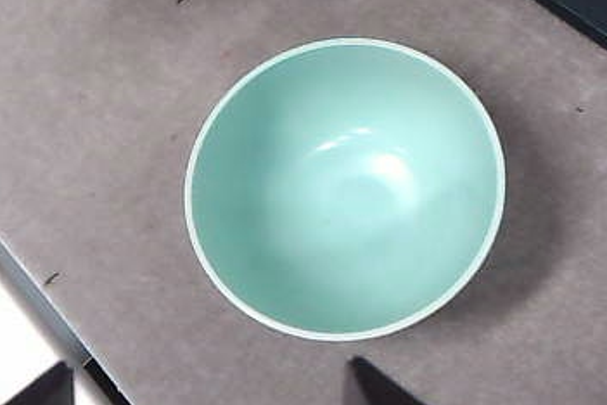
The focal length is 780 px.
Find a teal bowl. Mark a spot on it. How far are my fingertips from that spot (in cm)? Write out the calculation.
Where the fingertips would meet: at (211, 385), depth ≈ 12.3 cm
Teal bowl: at (343, 182), depth ≈ 34.8 cm
Ahead = object depth − fingertip depth = 34.8 − 12.3 = 22.5 cm
Right of the fingertips ≈ 6.0 cm
Down from the fingertips ≈ -3.7 cm
Total distance = √(ahead² + right² + down²) = √(22.5² + 6.0² + (-3.7)²) = 23.6 cm
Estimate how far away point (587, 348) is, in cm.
30.2
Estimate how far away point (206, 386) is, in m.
0.34
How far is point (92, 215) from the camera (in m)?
0.38
